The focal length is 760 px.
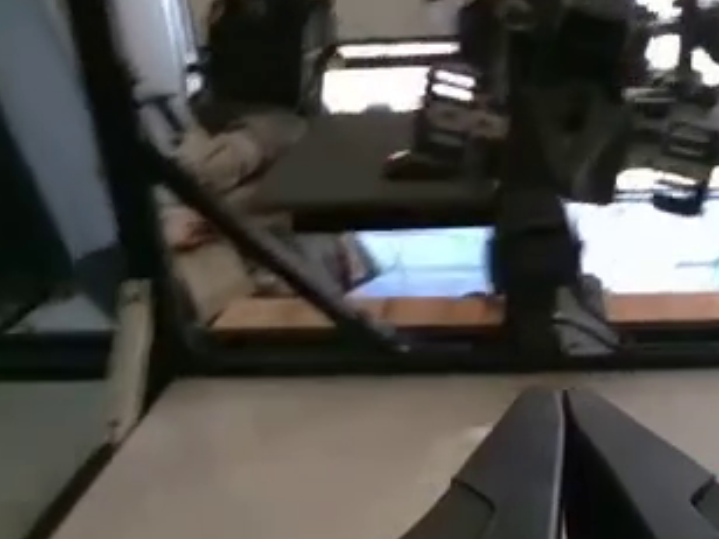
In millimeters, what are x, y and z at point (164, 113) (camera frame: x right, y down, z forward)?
(-645, -534, 2766)

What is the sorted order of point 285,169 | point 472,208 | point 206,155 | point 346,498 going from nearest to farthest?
point 346,498 → point 472,208 → point 285,169 → point 206,155

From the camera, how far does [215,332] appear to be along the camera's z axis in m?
0.835

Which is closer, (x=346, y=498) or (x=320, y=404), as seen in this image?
(x=346, y=498)

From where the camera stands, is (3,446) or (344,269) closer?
(344,269)

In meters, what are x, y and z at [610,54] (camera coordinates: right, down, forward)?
(0.145, -0.125, 0.423)

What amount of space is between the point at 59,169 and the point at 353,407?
2759mm

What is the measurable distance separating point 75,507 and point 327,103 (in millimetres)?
1330

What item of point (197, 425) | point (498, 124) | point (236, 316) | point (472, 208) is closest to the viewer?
point (498, 124)

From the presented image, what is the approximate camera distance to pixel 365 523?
21.71 inches

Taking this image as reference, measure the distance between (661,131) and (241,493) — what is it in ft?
1.341

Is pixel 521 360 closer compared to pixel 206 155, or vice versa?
pixel 521 360

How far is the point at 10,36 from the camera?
3104mm

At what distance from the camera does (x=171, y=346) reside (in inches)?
30.68

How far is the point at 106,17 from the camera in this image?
2.185 ft

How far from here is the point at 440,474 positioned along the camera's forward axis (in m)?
0.594

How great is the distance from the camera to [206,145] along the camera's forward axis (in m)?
1.751

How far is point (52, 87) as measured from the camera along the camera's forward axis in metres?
3.263

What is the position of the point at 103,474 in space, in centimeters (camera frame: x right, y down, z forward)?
(-20.1, 16.6, 65.3)

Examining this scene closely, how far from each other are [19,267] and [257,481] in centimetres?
283.7

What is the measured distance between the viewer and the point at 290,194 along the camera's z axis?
1132mm

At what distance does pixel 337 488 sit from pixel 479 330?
0.838 feet

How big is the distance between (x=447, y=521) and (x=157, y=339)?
0.737 meters
